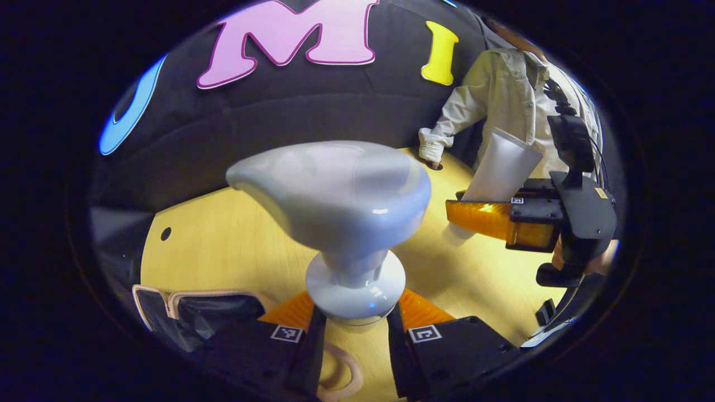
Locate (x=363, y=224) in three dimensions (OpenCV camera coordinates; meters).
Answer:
(0.002, 0.006, 0.043)

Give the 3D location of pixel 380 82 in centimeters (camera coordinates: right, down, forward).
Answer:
(5.6, -32.9, 33.0)

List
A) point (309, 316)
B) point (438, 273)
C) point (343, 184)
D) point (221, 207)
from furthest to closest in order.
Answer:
point (221, 207), point (438, 273), point (309, 316), point (343, 184)

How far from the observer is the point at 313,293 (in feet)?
0.28

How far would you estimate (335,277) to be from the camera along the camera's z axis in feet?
0.26

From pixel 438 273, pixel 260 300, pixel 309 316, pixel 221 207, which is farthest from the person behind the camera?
pixel 221 207

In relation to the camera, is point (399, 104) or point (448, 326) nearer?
point (448, 326)

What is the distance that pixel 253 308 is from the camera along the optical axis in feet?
0.53

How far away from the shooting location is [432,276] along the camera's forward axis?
0.885ft

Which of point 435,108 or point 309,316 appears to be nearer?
point 309,316

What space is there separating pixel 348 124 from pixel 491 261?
19.15 inches

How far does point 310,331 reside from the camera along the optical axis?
0.232ft

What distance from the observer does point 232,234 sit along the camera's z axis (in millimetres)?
325

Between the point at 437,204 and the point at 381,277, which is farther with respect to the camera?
the point at 437,204

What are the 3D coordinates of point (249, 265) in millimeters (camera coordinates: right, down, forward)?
(-206, 135, 281)

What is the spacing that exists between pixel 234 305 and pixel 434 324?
0.769ft

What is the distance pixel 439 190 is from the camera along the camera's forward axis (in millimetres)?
443

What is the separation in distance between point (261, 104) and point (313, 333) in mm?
397

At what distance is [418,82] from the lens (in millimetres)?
359

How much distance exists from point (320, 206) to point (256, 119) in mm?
370

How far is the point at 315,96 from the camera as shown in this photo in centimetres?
30.5

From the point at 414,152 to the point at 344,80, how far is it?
35.5cm

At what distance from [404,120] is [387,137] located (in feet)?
0.26
